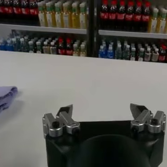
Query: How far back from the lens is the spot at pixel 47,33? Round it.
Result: Its depth is about 1.7 metres.
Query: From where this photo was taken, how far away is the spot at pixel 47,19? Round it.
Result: Somewhere near 1.4 metres.
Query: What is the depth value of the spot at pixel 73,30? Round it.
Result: Roughly 1.4 metres.
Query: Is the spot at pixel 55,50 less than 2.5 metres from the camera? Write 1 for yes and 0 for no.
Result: 1
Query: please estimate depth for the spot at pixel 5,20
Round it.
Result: Its depth is about 1.5 metres.
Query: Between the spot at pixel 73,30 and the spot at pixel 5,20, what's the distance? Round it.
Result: About 0.6 metres, straight-line.
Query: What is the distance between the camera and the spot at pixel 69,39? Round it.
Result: It's roughly 1.5 metres from the lens.
